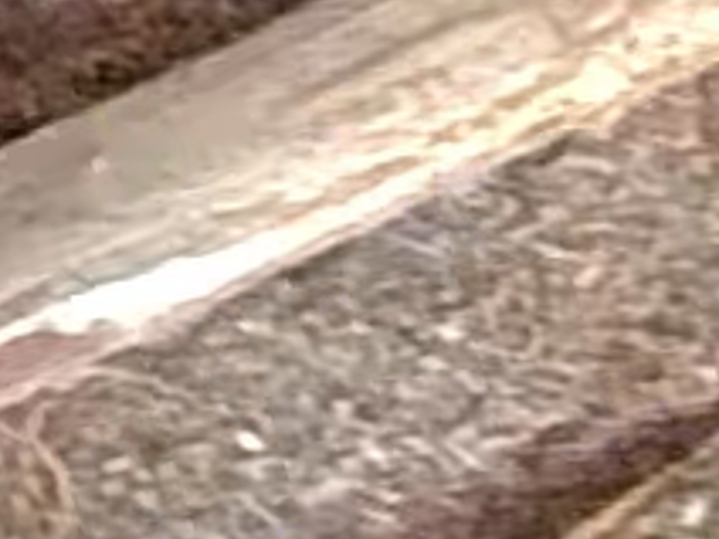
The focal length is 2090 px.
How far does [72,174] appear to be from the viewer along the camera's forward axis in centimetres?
52.5

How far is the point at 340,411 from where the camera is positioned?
551 millimetres

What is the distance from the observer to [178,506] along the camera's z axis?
1.767ft

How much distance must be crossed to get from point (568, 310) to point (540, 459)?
43mm

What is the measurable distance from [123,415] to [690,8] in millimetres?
183

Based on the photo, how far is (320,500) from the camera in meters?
0.541

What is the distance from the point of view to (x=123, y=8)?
0.586 m

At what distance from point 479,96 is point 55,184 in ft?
0.363

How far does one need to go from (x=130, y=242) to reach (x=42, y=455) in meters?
0.066

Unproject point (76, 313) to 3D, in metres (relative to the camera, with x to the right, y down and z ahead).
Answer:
(-0.069, 0.011, 0.508)

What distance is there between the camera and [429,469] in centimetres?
54.5

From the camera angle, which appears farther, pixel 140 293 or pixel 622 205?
pixel 622 205

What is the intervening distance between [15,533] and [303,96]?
13.5 cm

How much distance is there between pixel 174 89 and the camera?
0.542 meters

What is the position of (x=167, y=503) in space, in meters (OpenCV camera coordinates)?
(-0.050, 0.061, 0.538)

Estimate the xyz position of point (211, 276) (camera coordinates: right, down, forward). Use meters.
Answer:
(-0.037, 0.002, 0.520)

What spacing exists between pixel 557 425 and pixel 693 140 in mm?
92

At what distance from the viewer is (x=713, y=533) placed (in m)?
0.533

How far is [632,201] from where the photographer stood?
576 mm
